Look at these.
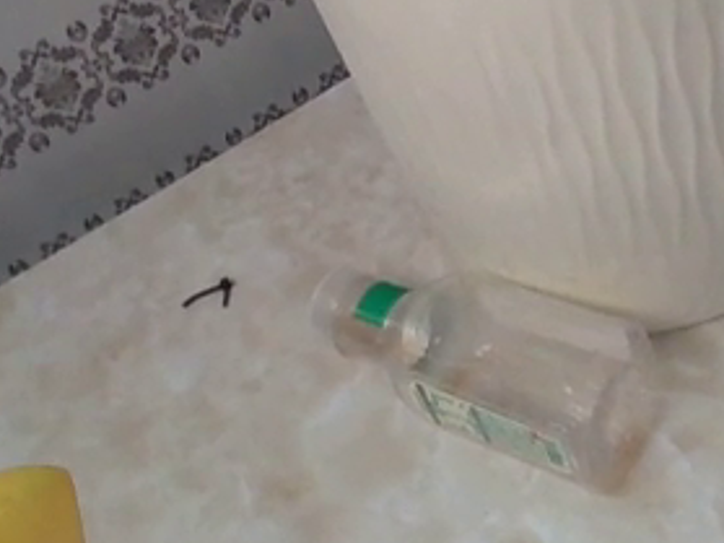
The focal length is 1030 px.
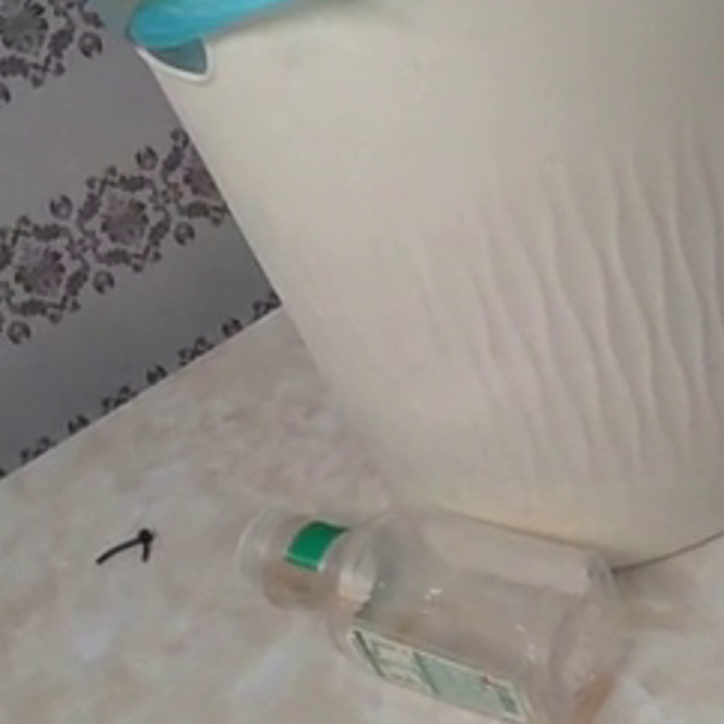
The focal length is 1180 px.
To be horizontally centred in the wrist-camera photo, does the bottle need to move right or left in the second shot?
Left.
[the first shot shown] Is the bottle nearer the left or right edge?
Right.
